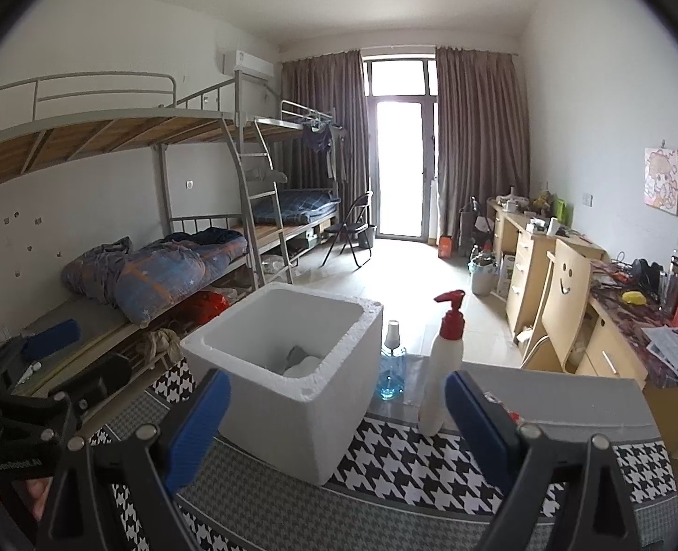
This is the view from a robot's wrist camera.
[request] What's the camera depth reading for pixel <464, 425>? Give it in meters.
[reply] 0.09 m.
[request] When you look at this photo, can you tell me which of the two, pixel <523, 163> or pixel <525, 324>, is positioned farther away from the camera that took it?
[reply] Pixel <523, 163>.
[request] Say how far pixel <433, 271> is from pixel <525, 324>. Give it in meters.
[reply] 1.37 m.
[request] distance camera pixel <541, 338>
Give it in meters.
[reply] 1.14 m.
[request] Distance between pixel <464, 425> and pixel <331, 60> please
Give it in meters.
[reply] 4.34 m.
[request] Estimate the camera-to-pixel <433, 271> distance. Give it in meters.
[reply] 2.88 m.
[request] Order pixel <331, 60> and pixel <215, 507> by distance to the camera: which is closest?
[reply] Pixel <215, 507>.
